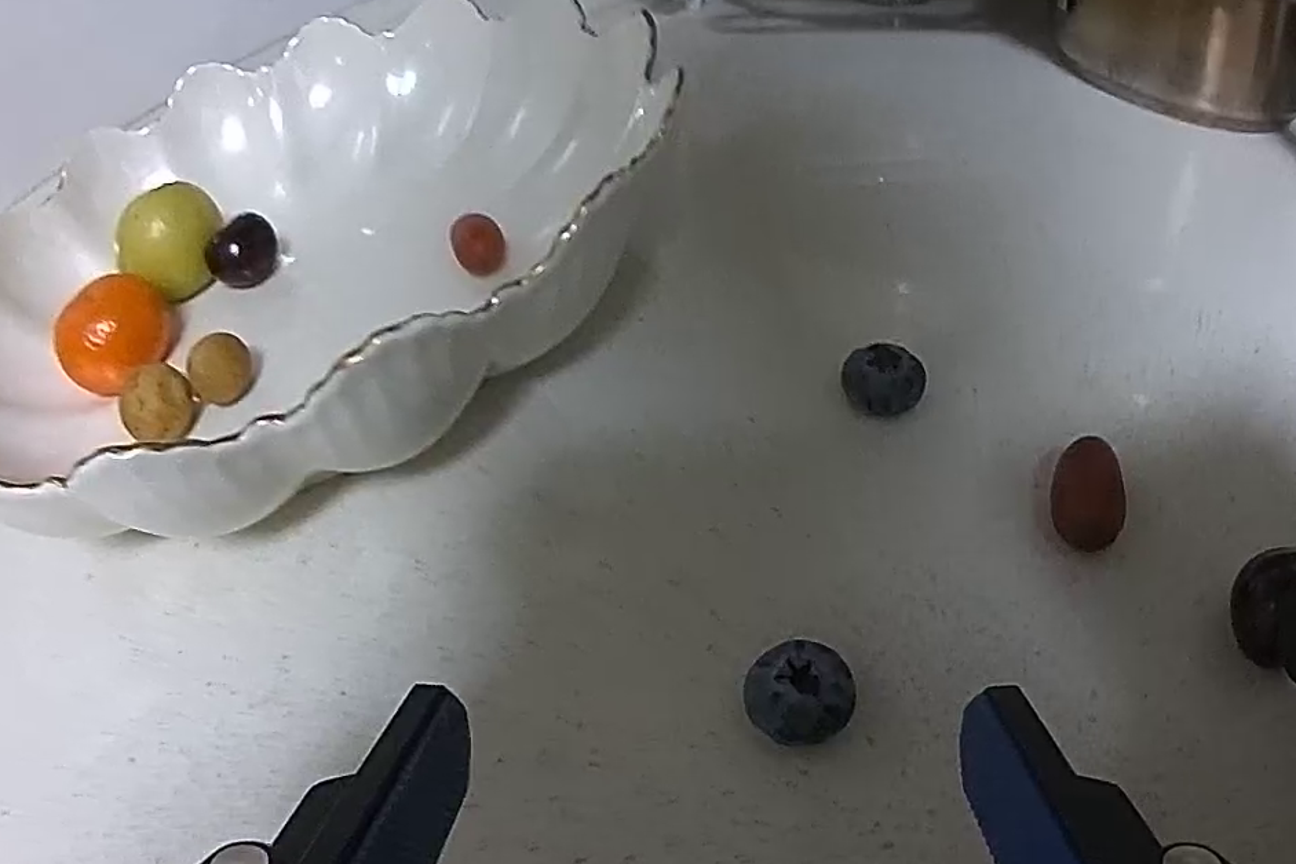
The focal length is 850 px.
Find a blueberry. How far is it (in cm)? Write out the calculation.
Position in the image: (803, 682)
Edges: (749, 719), (849, 669)
Apparent size = √((849 − 749)² + (719 − 669)²) = 112 px
Real size ≈ 2.2 cm
Depth = focal length × real size / apparent size = 850 × 2.2 / 112 = 16.7 cm
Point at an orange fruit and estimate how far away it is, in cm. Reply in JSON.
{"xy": [115, 328], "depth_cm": 23.7}
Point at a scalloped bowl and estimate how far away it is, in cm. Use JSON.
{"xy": [360, 141], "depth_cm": 33.1}
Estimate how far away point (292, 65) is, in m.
0.321
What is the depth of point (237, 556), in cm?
21.3
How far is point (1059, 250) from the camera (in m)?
0.277
